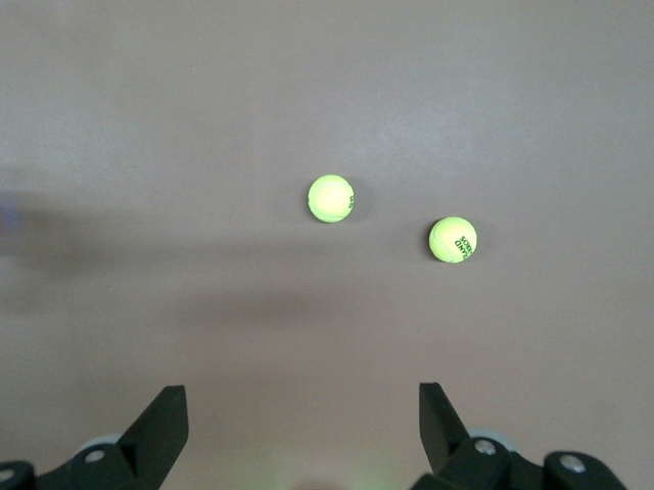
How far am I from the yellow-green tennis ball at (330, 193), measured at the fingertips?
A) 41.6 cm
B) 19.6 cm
A

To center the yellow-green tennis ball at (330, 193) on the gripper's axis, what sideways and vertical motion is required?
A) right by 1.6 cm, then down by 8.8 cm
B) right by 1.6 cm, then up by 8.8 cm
B

